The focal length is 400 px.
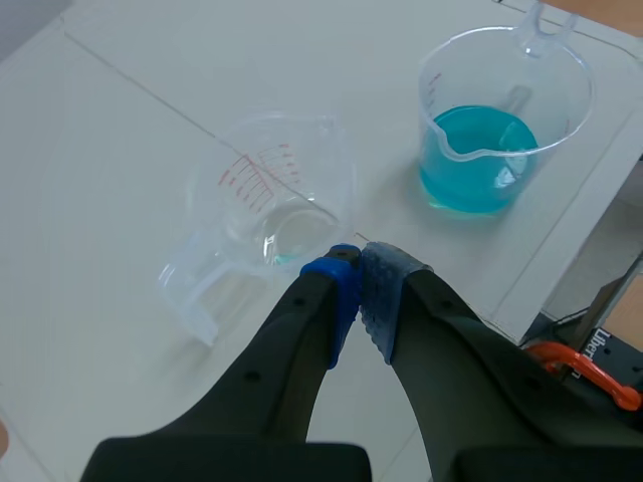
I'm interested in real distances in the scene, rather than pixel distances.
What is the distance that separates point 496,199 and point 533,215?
36mm

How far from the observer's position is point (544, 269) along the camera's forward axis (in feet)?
0.858

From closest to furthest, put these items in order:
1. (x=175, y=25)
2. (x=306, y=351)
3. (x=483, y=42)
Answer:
(x=306, y=351)
(x=483, y=42)
(x=175, y=25)

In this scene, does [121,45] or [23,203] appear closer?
[23,203]

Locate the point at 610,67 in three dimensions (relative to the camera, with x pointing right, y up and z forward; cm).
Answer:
(22.7, 14.4, 31.1)

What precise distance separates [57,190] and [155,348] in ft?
0.590

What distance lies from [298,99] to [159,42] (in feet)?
0.561

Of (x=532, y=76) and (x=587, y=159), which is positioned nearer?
(x=532, y=76)

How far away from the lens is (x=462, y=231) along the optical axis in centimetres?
27.9

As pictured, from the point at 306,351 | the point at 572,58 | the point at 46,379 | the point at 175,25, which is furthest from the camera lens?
the point at 175,25

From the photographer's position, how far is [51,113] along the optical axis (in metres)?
0.378

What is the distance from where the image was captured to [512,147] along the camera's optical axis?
10.79 inches

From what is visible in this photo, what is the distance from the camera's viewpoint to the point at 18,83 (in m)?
0.399

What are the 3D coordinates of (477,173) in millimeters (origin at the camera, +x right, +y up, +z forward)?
(91, 46, 236)

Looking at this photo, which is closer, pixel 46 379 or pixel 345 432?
pixel 345 432

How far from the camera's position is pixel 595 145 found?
0.946 ft

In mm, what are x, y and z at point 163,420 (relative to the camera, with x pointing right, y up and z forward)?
(-108, -114, 261)

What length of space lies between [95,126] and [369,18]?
0.900 feet

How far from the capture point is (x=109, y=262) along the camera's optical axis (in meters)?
0.310

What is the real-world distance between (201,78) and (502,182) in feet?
0.931

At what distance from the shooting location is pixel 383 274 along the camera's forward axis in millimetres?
113

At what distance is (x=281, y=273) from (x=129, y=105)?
0.762 ft

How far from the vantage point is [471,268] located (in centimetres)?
26.9
